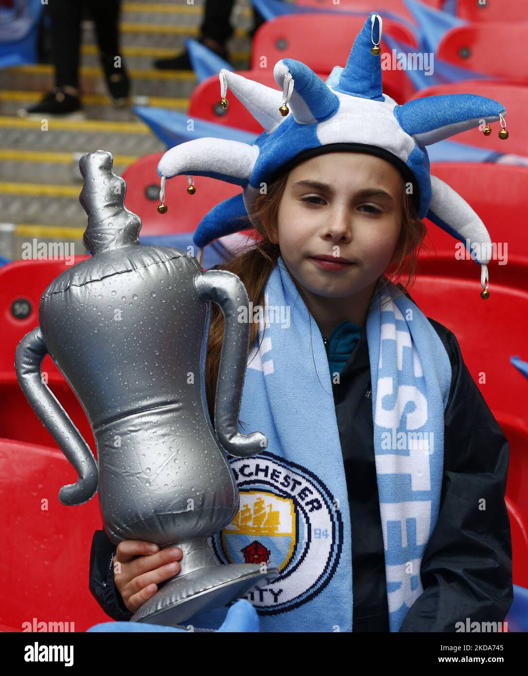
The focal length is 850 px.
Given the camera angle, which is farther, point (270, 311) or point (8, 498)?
point (8, 498)

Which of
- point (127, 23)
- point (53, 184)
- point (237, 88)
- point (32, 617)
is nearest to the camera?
point (237, 88)

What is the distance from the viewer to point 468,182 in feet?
6.29

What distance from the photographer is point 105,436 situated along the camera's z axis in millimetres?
845

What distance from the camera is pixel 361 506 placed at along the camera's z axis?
1.08 meters

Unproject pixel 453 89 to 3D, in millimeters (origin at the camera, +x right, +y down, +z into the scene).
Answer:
(487, -638, 2186)

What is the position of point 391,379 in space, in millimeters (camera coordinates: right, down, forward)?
(163, 53, 1095)

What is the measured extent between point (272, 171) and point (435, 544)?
504mm

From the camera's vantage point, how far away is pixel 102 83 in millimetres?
3828

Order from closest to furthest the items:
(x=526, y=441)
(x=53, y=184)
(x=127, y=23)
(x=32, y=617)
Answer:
(x=32, y=617)
(x=526, y=441)
(x=53, y=184)
(x=127, y=23)

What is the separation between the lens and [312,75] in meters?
0.95

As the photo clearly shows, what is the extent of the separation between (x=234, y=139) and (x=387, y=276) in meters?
1.23

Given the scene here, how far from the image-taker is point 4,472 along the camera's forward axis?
134 centimetres

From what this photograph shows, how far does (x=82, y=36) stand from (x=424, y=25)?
162cm

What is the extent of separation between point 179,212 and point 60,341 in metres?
1.33

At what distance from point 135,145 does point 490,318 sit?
2.08 metres

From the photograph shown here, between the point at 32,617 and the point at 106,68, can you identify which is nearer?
the point at 32,617

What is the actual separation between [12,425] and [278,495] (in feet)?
3.42

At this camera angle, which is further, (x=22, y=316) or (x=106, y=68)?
(x=106, y=68)

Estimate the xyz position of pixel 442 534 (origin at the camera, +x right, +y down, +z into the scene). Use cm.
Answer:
(22, 24, 105)

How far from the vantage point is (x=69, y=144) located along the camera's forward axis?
3.36 meters

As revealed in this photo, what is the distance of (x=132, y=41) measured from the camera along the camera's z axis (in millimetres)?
4082

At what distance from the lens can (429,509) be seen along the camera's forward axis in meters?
1.06
